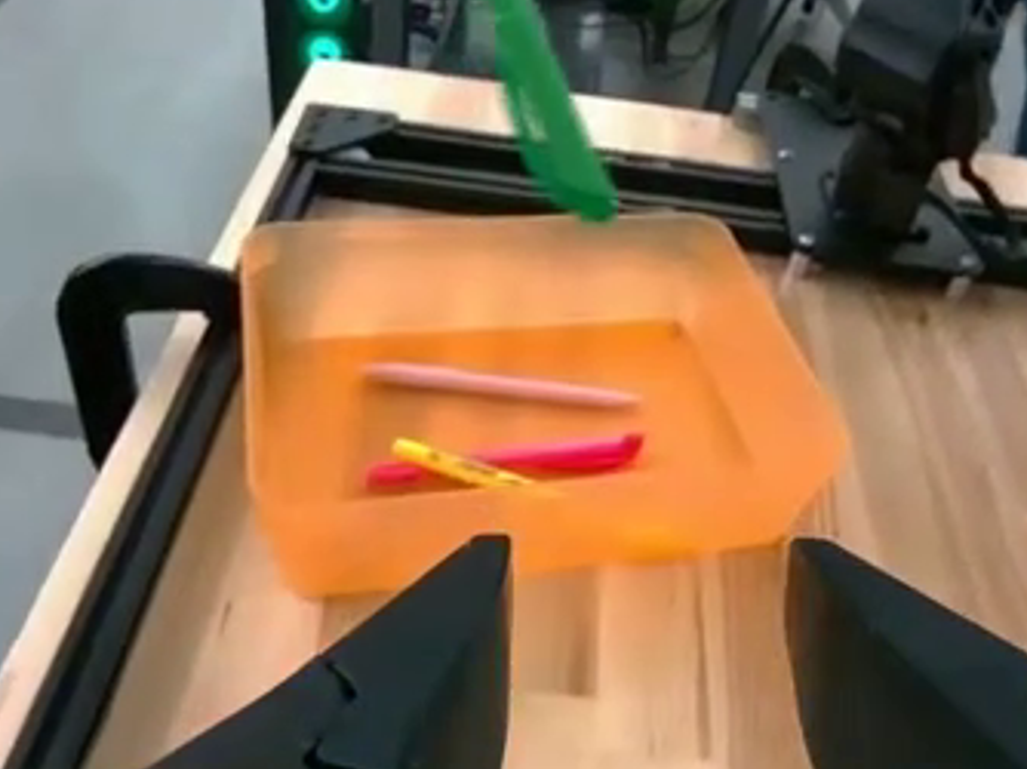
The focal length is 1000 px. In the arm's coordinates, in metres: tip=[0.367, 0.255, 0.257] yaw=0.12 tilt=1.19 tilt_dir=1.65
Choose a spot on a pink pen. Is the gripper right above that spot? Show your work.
Pink pen: pixel (428, 376)
Where the gripper would land: below the picture
Offset right in the picture ~ -0.064 m
Offset up in the picture ~ 0.325 m
Picture right, in the arm's axes = (cos(yaw), sin(yaw)) = (cos(0.12), sin(0.12)) = (0.993, 0.120)
Picture up, in the arm's axes = (-sin(yaw), cos(yaw)) = (-0.120, 0.993)
Move = offset right * picture right + offset up * picture up = -0.064 * (0.993, 0.120) + 0.325 * (-0.120, 0.993) = (-0.103, 0.315) m
New position = tip + move = (0.367, 0.255) + (-0.103, 0.315) = (0.264, 0.570) m
Distance to move = sqrt((-0.103)**2 + 0.315**2) = 0.331 m
Lined up (within 0.02 m)? 0.331 >= 0.02, so no
